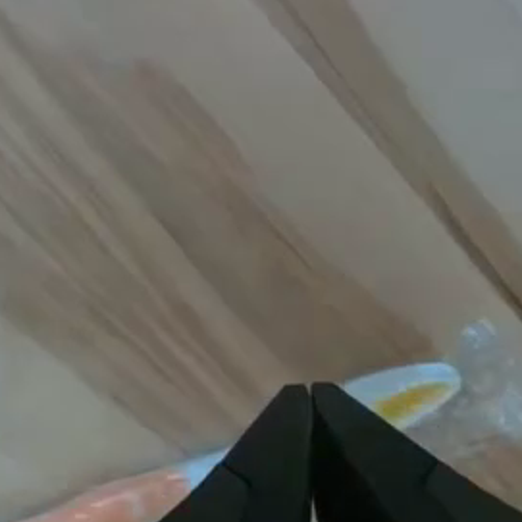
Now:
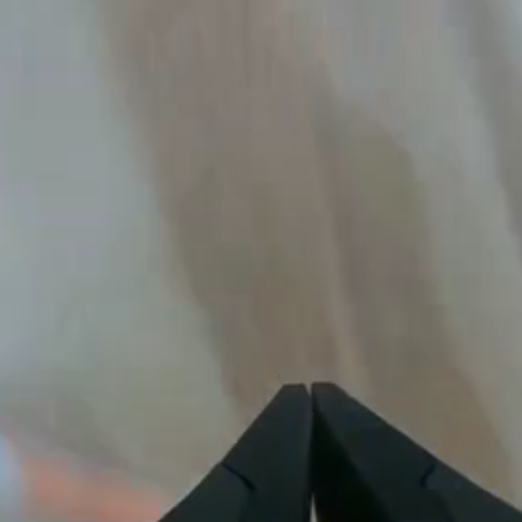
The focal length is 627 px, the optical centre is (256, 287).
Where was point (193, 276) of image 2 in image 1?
[26, 277]
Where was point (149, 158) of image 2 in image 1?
out of view
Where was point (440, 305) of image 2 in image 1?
[307, 208]
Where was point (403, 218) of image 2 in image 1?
[233, 126]
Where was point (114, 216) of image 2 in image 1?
out of view
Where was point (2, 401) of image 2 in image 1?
out of view
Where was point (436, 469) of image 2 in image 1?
on the gripper
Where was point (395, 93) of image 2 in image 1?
out of view
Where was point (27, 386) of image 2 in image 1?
out of view
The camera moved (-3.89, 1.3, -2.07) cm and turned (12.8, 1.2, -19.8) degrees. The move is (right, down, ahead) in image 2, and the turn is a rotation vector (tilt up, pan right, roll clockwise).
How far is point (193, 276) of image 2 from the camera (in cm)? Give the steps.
In image 1: (26, 277)
Lens distortion: small
Corrected for the turn = (26, 277) rotated by (-12.8, -1.2, 19.8) degrees = (3, 335)
Disparity in x = 3 - 193 = -190 px
Pixels from centre = 3 - 256 = -253 px
Depth = (focal length × move right - pixels from centre × move ahead) / disparity = (627 × (-3.89) - (-253) × (-2.07)) / (-190) = (-2439.03 - 523.71) / (-190) = -2962.74 / (-190) = 15.6 cm
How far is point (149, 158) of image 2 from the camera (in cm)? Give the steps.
In image 1: out of view, so can't triangulate
Depth by eye ≈ 15.6 cm
